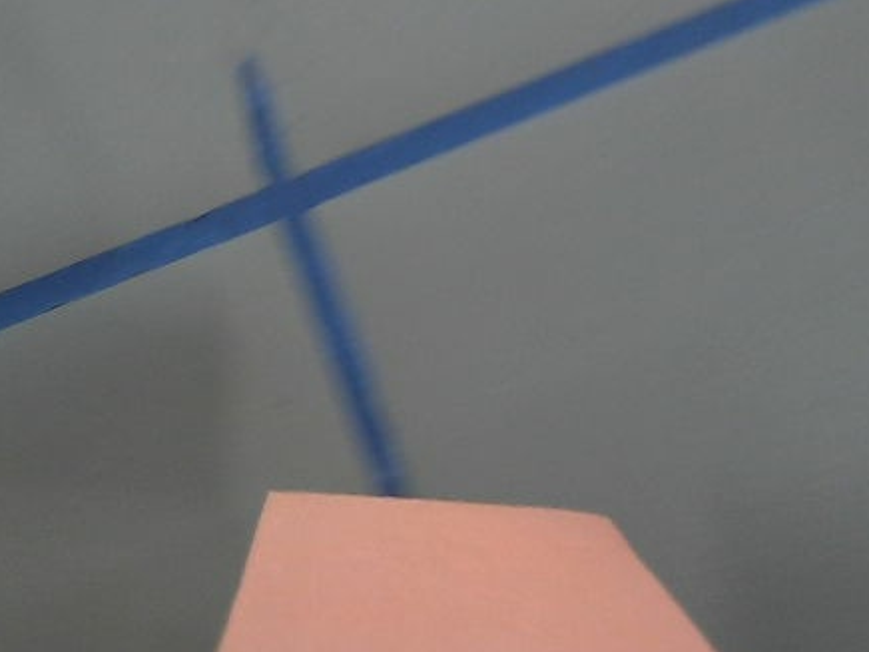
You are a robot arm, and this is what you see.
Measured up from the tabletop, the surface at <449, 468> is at 0 millimeters.
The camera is 245 millimeters above the tabletop.
